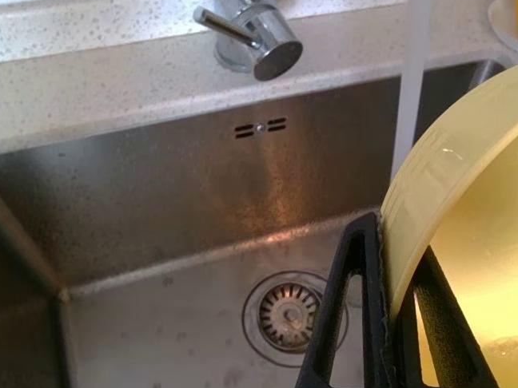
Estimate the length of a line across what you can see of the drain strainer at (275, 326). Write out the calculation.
Actual span ≈ 10.0 cm
Edges: (267, 359), (291, 272)
Span in the image = √((291 - 267)² + (359 - 272)²) = 90 px
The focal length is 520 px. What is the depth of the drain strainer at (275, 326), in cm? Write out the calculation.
Depth = focal length × actual span / span in the image = 520 × 10.0 / 90 = 57.8 cm
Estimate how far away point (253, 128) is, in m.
0.462
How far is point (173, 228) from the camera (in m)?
0.525
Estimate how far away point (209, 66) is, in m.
0.445
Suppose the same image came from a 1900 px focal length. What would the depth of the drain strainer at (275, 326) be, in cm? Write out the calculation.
Depth = focal length × actual span / span in the image = 1900 × 10.0 / 90 = 211.1 cm
